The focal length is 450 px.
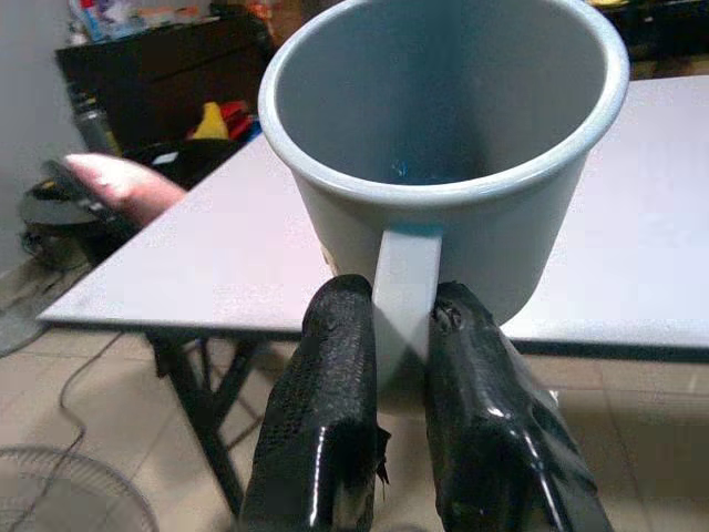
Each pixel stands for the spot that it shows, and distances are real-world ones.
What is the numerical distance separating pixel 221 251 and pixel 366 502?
411mm

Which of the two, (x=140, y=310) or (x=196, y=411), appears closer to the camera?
(x=140, y=310)

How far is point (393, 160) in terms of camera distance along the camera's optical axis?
0.160 metres

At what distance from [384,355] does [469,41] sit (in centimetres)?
8.7

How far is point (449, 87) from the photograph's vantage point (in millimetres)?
133

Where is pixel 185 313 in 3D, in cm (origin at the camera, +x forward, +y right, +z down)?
(37.0, -14.2, 3.8)

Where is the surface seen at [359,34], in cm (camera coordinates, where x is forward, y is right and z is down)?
(12.0, 0.0, -6.2)

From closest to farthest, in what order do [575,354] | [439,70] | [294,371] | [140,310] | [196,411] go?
1. [294,371]
2. [439,70]
3. [575,354]
4. [140,310]
5. [196,411]

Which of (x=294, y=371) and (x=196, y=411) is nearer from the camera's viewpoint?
(x=294, y=371)

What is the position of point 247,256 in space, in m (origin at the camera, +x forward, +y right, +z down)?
(0.431, -0.106, -0.010)

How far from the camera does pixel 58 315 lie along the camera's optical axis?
39.4 cm

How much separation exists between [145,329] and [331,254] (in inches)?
12.03

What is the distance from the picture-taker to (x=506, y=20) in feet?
0.352

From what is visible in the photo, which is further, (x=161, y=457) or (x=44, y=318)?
(x=161, y=457)

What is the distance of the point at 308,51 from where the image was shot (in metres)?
0.113

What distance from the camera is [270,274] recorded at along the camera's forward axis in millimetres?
398

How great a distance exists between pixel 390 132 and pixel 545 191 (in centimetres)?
7.9

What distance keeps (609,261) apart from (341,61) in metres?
0.299

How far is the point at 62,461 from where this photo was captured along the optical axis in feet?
2.571

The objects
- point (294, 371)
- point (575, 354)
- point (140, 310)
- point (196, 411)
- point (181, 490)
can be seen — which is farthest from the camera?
point (181, 490)

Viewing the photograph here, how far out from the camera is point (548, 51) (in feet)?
0.332

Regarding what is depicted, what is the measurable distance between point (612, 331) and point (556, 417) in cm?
25.7

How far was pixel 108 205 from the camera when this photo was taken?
2.532 ft
